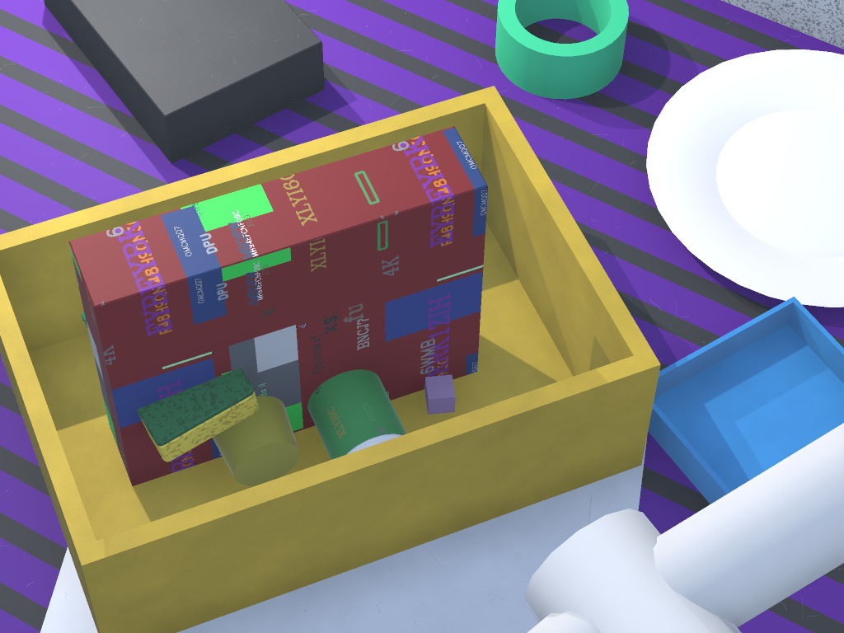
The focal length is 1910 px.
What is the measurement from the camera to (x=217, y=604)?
48.01 inches

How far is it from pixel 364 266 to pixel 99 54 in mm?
406

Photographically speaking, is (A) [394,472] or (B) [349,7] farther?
(B) [349,7]

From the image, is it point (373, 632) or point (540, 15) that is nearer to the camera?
point (373, 632)

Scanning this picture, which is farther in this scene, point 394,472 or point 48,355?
point 48,355

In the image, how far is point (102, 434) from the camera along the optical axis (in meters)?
1.31

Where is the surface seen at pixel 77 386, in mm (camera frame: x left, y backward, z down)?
(241, -1336, 49)

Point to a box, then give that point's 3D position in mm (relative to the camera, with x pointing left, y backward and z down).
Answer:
(291, 288), at (81, -1185, -18)

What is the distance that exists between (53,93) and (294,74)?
0.641 ft

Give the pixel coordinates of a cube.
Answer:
(440,394)

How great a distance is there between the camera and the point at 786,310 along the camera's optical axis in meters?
1.36

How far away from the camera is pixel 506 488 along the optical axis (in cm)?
125.4

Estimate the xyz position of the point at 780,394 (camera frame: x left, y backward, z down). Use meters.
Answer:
(-0.251, -1.339, 0.055)

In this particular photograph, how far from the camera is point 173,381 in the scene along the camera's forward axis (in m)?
1.21

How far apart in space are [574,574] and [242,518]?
31.5 cm

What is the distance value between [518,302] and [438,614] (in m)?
0.26

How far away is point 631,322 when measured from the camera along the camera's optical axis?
1228mm

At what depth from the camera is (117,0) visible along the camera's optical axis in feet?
4.89

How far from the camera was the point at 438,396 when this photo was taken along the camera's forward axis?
4.301ft
